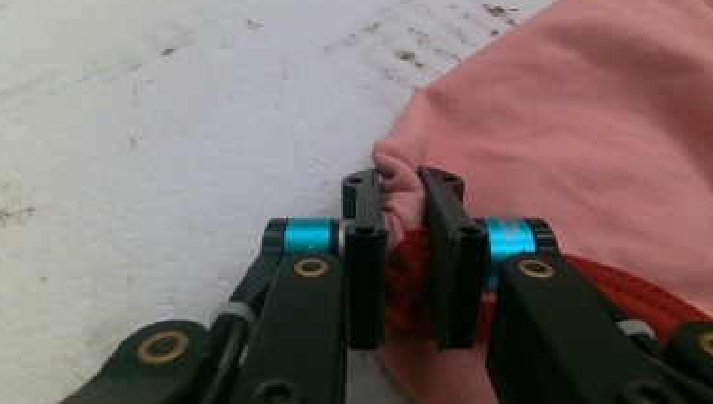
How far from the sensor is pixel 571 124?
111mm

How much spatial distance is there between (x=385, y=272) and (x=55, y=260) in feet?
0.289

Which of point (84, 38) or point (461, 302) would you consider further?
point (84, 38)

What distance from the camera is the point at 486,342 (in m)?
0.083

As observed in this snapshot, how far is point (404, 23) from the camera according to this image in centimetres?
15.7

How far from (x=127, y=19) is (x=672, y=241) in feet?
0.621

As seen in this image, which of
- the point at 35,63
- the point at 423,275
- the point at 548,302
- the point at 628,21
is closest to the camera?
the point at 548,302

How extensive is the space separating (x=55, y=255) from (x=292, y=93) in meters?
0.083

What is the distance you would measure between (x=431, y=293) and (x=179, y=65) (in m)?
0.119

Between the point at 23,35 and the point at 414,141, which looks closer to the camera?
the point at 414,141

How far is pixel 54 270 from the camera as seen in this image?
0.108m

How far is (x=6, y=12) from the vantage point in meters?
0.159

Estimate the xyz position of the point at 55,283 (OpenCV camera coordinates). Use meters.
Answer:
(-0.077, 0.021, 0.106)

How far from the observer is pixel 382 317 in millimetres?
81

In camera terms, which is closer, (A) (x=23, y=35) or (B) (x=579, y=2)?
(B) (x=579, y=2)

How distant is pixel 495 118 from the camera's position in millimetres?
114

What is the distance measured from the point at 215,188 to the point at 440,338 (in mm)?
76

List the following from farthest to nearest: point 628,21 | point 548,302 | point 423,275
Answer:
point 628,21 > point 423,275 > point 548,302

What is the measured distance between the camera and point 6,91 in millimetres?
139

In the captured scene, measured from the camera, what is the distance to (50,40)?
15.1cm

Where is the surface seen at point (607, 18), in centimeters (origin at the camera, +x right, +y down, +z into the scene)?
(7.4, -5.4, 11.9)

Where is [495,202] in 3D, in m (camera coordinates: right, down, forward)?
(0.035, 0.000, 0.102)

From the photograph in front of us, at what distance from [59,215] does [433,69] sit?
0.125m
